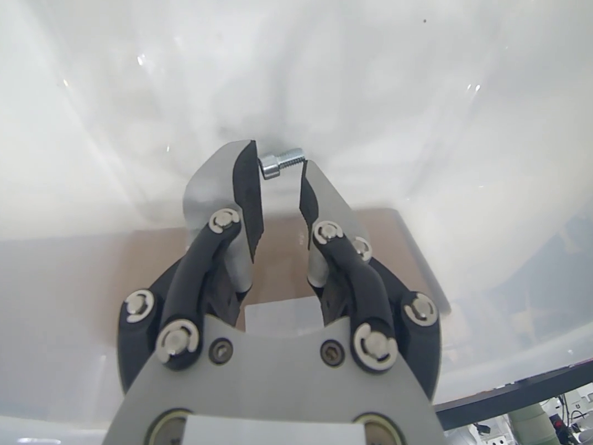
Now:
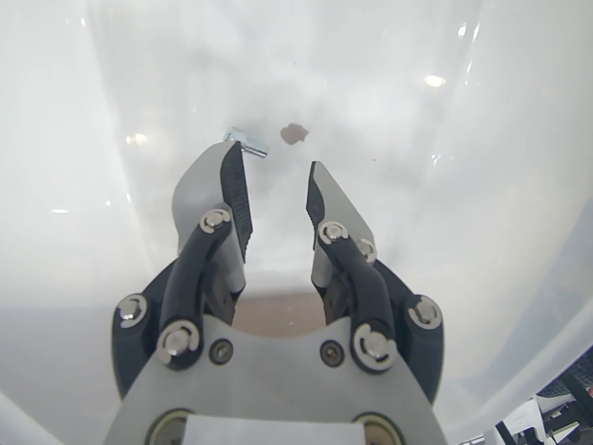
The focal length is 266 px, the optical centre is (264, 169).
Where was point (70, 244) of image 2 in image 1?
[9, 161]
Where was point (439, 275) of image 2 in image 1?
[477, 192]
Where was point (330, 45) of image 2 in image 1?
out of view
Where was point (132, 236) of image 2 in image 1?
[85, 148]
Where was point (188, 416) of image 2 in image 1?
on the gripper
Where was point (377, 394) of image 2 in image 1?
on the gripper
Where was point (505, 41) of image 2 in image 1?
out of view
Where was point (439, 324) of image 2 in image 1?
on the gripper
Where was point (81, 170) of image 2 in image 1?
out of view
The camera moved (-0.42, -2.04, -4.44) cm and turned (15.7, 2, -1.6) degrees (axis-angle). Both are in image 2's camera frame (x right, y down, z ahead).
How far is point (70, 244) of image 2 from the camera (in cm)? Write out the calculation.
Same point in image 1: (9, 161)
Lens distortion: too large to triangulate
Depth: about 14.9 cm
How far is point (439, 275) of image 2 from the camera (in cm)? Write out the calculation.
Same point in image 1: (477, 192)
Lens distortion: too large to triangulate
Depth: about 22.7 cm
